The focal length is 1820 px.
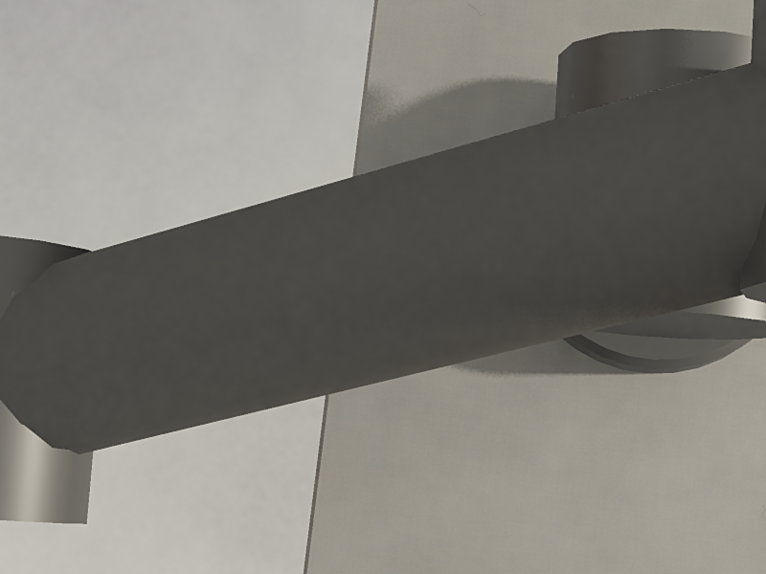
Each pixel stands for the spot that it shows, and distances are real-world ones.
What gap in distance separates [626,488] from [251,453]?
2.917 ft

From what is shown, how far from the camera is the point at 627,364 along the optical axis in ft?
2.71

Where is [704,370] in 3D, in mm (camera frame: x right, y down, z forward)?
(151, 39, 855)

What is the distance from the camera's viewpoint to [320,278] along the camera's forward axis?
66.4 centimetres

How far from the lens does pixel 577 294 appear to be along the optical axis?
639 mm

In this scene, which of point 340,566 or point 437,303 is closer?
point 437,303

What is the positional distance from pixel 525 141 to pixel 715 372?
0.810 feet

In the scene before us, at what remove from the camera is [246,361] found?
2.234 ft

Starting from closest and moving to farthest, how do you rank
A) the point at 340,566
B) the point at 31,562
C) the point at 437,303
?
the point at 437,303
the point at 340,566
the point at 31,562

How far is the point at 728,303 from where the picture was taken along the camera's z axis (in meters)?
0.70

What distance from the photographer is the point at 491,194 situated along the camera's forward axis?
642mm

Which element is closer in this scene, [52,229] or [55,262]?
[55,262]

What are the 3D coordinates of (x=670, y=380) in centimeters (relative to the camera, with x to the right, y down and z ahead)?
(13.5, 4.4, 85.6)

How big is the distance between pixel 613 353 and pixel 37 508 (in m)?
0.27

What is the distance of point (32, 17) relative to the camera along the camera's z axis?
1.77 meters

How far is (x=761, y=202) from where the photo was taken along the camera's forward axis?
607mm

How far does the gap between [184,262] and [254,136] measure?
1.06 metres

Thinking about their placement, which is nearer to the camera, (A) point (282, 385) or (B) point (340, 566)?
(A) point (282, 385)

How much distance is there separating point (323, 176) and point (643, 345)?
3.071ft

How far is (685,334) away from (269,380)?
0.20 m

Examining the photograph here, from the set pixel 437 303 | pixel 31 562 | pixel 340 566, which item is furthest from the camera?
pixel 31 562

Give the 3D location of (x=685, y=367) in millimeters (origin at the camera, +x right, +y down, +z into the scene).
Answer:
(138, 37, 830)

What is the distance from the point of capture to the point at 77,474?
29.23 inches
